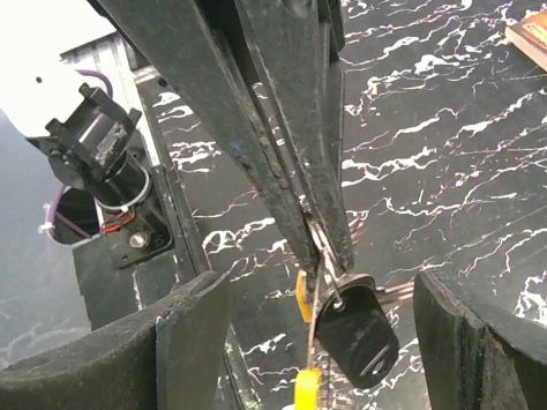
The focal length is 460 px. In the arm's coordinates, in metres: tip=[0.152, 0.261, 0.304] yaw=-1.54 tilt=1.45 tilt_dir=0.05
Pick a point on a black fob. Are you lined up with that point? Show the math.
Black fob: pixel (357, 338)
Spot straight below the gripper: (307, 272)
Error right in the picture ≈ 0.015 m
Error up in the picture ≈ -0.023 m
Picture right, in the arm's axes = (cos(yaw), sin(yaw)) = (cos(-1.54), sin(-1.54)) = (0.031, -1.000)
Picture up, in the arm's axes = (-sin(yaw), cos(yaw)) = (1.000, 0.031)
Move = error right × picture right + error up × picture up = 0.015 × (0.031, -1.000) + (-0.023) × (1.000, 0.031) = (-0.023, -0.016) m
New position = tip + move = (0.152, 0.261) + (-0.023, -0.016) = (0.129, 0.245) m
Length of the move = √((-0.023)² + (-0.016)²) = 0.028 m
Lined up (within 0.02 m)? 0.028 ≥ 0.02, so no
